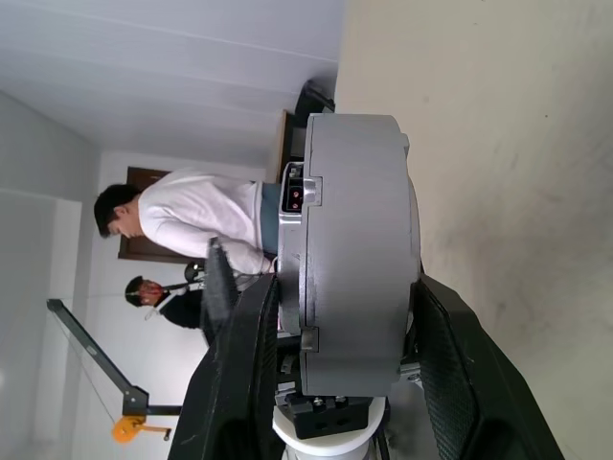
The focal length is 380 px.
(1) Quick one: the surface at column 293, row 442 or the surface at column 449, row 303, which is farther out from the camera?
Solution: Out of the surface at column 449, row 303 and the surface at column 293, row 442, the one further from the camera is the surface at column 293, row 442.
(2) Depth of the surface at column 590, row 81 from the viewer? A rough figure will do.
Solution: Along the camera's viewing axis, the surface at column 590, row 81 is 17 centimeters out.
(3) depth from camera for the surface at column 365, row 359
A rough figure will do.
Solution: The surface at column 365, row 359 appears at a camera distance of 9 centimeters.
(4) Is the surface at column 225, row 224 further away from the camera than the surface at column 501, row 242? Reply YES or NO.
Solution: YES
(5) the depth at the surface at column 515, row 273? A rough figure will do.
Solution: The camera is separated from the surface at column 515, row 273 by 20 centimeters.
